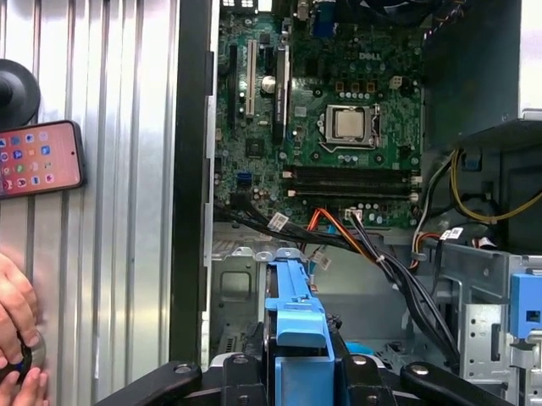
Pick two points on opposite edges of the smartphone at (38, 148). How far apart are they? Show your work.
Actual span ≈ 7.8 cm
Opposite edges: (35, 125), (44, 192)
Apparent span = √((44 - 35)² + (192 - 125)²) = 68 px
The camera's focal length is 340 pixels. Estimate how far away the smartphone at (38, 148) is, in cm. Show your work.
Depth = focal length × actual span / apparent span = 340 × 7.8 / 68 = 39.0 cm
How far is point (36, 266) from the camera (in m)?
0.392
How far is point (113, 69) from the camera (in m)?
0.396
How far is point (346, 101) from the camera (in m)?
0.390
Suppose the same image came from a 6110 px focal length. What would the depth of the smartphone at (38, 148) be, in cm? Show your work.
Depth = focal length × actual span / apparent span = 6110 × 7.8 / 68 = 700.9 cm
